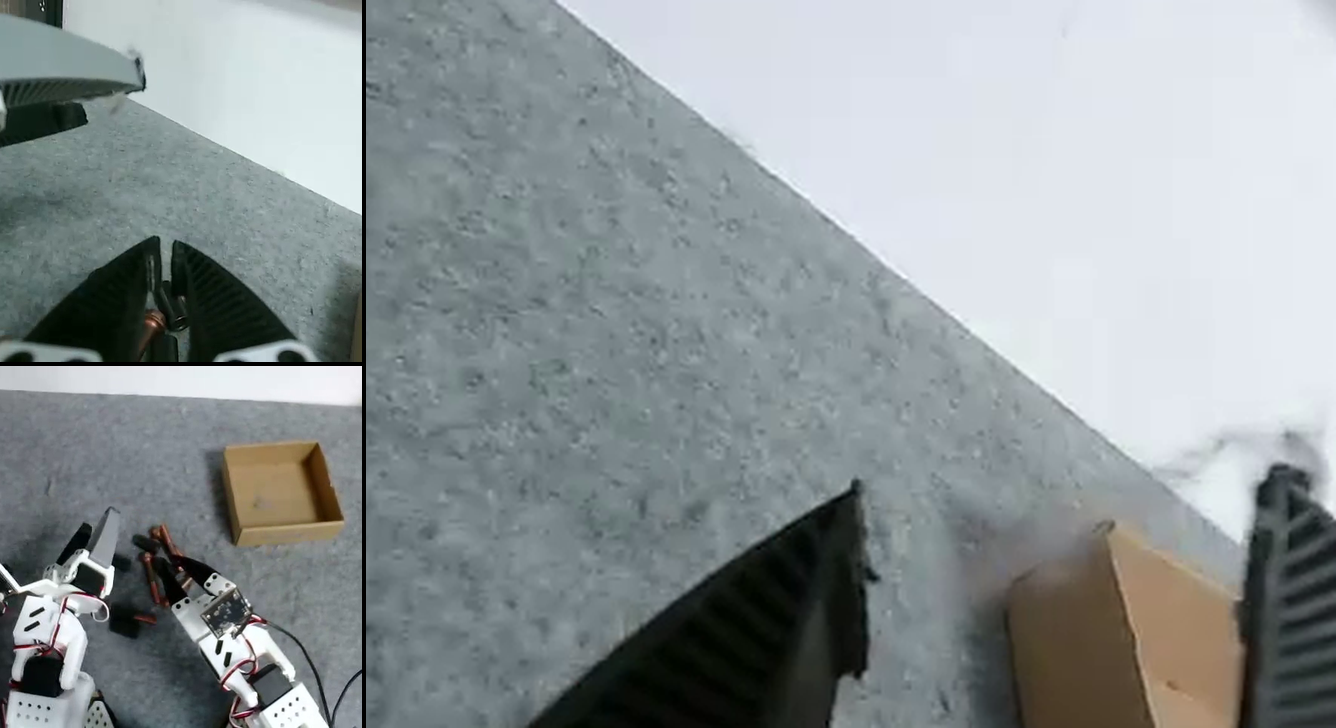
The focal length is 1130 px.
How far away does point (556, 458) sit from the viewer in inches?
11.62

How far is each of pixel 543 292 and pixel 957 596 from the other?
16.5 centimetres

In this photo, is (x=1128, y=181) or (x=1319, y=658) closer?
(x=1319, y=658)

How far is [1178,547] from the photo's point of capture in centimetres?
52.8

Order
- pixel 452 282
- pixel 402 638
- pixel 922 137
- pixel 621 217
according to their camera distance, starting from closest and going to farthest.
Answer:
pixel 402 638
pixel 452 282
pixel 621 217
pixel 922 137

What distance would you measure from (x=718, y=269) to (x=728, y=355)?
4.2cm

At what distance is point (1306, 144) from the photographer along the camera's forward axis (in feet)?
1.488

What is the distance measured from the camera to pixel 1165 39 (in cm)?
43.2

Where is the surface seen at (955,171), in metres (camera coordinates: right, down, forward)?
(0.044, -0.080, 0.472)

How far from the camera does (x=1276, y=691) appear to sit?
94mm

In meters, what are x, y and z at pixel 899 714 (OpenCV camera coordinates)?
(0.014, 0.100, 0.323)

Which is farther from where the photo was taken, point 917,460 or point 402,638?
point 917,460

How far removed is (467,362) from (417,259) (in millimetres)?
34

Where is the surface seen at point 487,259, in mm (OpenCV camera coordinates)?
(-101, -29, 326)

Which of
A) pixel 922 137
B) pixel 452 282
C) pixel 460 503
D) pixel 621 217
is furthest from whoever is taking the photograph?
pixel 922 137

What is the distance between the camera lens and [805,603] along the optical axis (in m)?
0.114

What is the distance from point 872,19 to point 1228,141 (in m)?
0.153

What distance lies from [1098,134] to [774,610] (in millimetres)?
381

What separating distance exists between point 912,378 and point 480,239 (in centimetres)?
18.3

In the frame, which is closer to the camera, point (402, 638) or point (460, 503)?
point (402, 638)

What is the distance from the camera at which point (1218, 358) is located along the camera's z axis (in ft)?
1.695

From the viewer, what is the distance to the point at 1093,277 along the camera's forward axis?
1.630 ft

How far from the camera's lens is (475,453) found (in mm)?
279
